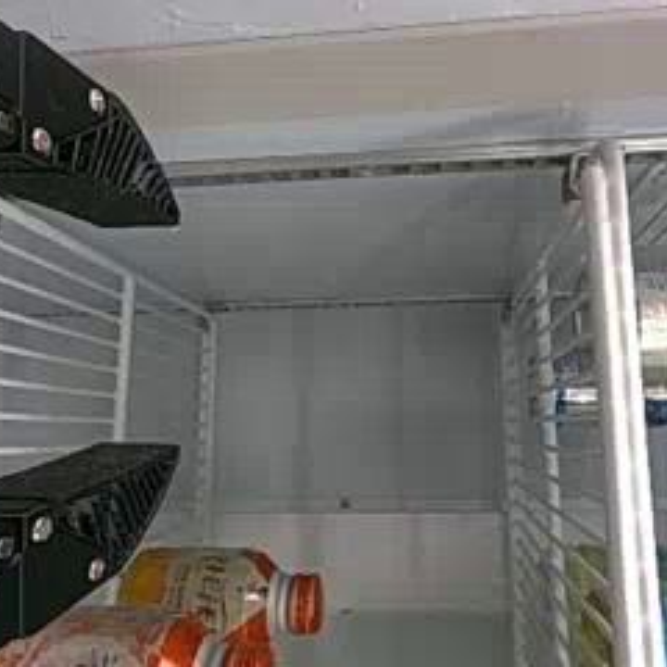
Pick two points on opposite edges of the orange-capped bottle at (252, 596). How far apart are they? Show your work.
Physical size ≈ 13.2 cm
Opposite edges: (122, 582), (324, 605)
Size in pixels = sqrt((324 - 122)^2 + (605 - 582)^2) = 203 px
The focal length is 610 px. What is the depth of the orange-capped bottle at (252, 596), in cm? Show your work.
Depth = focal length * physical size / size in pixels = 610 * 13.2 / 203 = 39.7 cm
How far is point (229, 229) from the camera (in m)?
0.356
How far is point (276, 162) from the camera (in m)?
0.274
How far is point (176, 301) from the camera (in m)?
0.501
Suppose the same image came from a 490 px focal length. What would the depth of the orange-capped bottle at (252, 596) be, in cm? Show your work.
Depth = focal length * physical size / size in pixels = 490 * 13.2 / 203 = 31.9 cm
